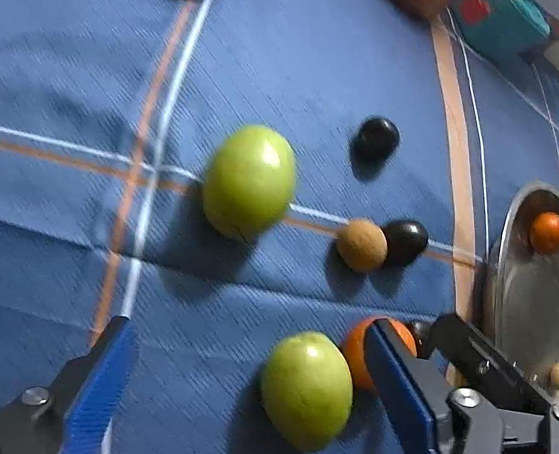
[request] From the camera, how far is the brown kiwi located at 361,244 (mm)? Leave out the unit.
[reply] 178
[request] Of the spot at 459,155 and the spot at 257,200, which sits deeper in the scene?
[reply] spot at 459,155
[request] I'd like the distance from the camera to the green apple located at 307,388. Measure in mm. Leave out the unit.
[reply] 135
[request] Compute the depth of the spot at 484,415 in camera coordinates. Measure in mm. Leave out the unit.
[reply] 71
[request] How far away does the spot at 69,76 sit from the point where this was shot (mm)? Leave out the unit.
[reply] 151
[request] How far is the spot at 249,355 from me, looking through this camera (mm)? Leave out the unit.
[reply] 160
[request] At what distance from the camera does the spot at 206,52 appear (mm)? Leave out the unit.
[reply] 187
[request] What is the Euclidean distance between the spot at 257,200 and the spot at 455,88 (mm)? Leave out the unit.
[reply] 239
